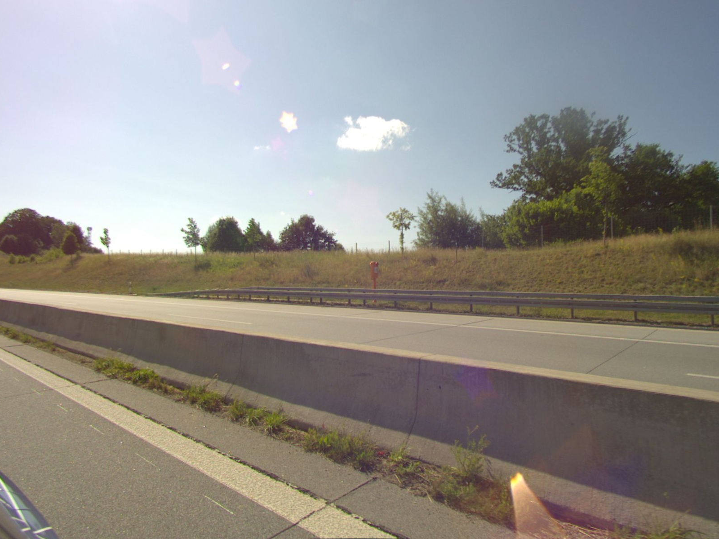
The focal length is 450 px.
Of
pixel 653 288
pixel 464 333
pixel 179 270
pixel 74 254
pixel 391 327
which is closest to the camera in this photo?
pixel 464 333

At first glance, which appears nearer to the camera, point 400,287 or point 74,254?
point 400,287

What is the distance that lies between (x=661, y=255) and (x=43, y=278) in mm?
86754

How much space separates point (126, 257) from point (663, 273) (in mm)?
75022

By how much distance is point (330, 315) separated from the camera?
18150 millimetres

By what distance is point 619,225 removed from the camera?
43.1 metres

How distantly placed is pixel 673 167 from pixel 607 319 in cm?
6072

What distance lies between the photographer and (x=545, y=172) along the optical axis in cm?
5633

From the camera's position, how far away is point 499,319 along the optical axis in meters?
16.5

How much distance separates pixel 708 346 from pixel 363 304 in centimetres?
1515

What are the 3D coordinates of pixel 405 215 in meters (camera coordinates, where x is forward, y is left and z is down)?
(30.12, -3.08, -3.53)

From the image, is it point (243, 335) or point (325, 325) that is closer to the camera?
point (243, 335)

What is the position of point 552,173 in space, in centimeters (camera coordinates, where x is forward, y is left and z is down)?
(5655, -2441, -1186)

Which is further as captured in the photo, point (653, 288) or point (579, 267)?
point (579, 267)

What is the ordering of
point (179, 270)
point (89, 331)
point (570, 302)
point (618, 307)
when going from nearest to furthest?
point (89, 331) → point (618, 307) → point (570, 302) → point (179, 270)

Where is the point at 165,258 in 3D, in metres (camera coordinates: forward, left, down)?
(58.76, 25.36, -1.44)

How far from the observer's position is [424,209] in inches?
2305

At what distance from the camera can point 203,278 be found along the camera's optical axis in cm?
4211

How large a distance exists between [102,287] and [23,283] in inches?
1460

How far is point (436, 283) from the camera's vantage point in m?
24.3

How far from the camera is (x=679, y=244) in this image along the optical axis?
18.5m

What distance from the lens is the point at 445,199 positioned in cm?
5977

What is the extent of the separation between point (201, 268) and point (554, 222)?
34891mm
